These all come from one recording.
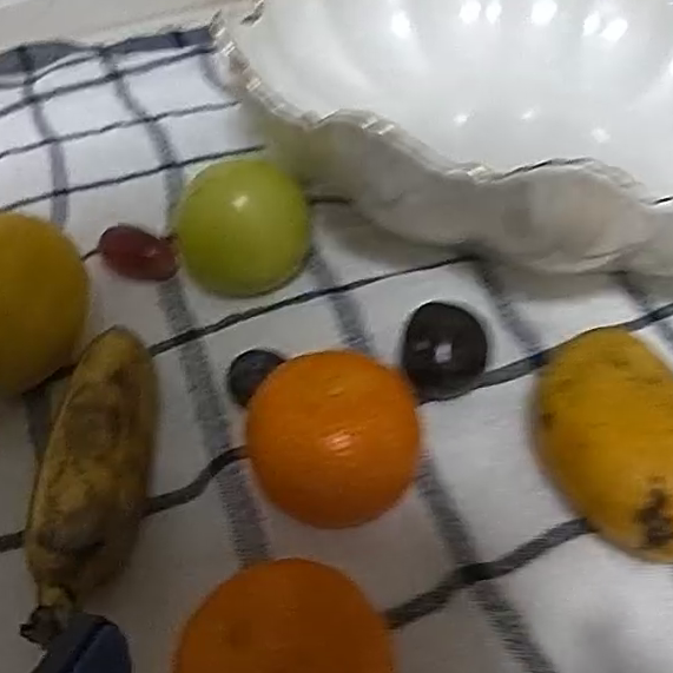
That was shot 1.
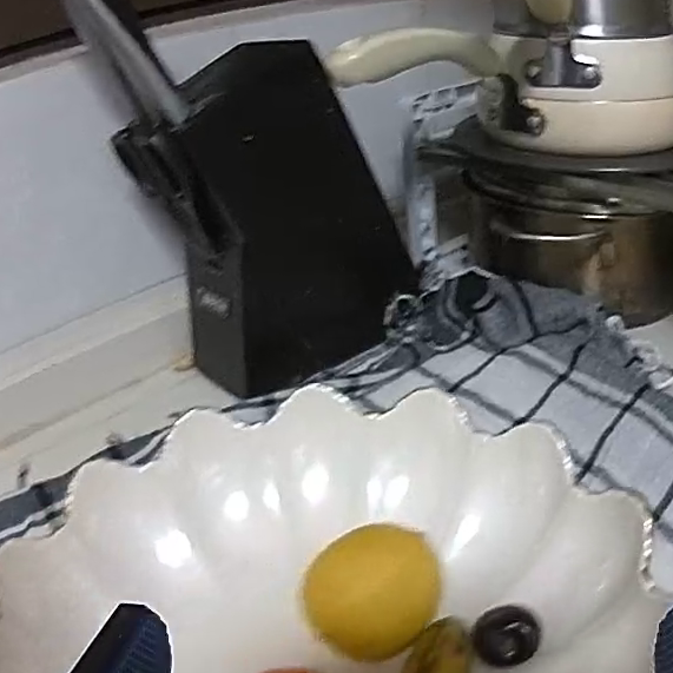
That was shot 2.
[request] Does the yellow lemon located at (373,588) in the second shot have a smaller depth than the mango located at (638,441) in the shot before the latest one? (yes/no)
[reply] No.
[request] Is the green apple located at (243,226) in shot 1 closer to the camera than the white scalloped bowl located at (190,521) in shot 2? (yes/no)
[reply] Yes.
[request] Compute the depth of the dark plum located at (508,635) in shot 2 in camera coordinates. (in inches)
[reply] 11.3
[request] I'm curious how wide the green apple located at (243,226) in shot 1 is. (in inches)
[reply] 1.9
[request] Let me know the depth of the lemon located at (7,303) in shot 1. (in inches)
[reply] 7.3
